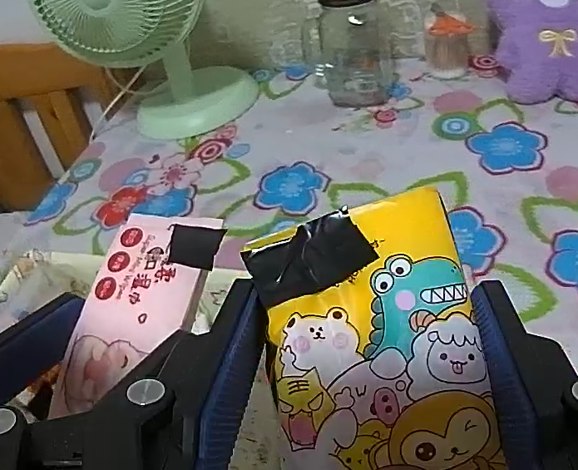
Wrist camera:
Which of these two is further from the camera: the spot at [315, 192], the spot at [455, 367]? spot at [315, 192]
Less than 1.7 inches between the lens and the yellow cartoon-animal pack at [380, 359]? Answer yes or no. No.
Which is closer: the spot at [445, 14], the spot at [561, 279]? spot at [561, 279]
